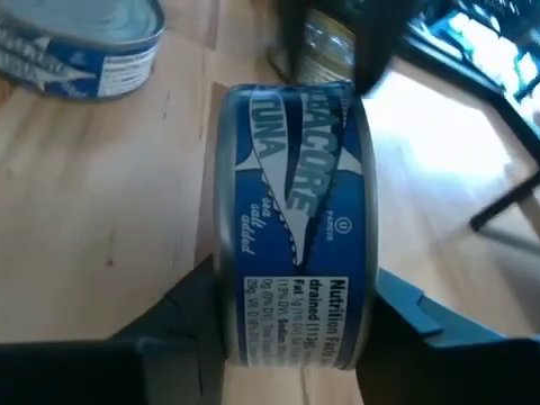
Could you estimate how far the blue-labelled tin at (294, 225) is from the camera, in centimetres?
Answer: 7.4 cm or so.
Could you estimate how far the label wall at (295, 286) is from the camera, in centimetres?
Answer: 7.6 cm or so.
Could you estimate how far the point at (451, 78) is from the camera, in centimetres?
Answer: 50.4 cm or so.
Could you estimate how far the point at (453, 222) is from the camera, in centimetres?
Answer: 26.9 cm or so.
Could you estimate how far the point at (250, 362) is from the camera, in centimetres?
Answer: 8.5 cm or so.
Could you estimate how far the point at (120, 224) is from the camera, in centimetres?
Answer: 13.8 cm or so.
